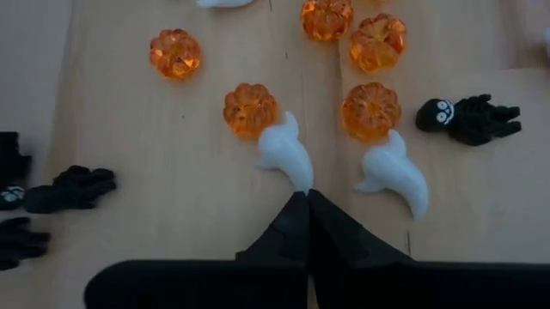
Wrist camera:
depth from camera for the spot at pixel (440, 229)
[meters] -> 0.107 meters.
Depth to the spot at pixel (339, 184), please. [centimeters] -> 11.4 centimeters.
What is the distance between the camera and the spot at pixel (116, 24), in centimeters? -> 14.2 centimeters.
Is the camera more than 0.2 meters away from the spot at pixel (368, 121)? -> No.
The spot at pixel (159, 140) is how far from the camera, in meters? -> 0.126 meters.
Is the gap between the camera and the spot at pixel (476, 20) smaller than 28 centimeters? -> Yes.
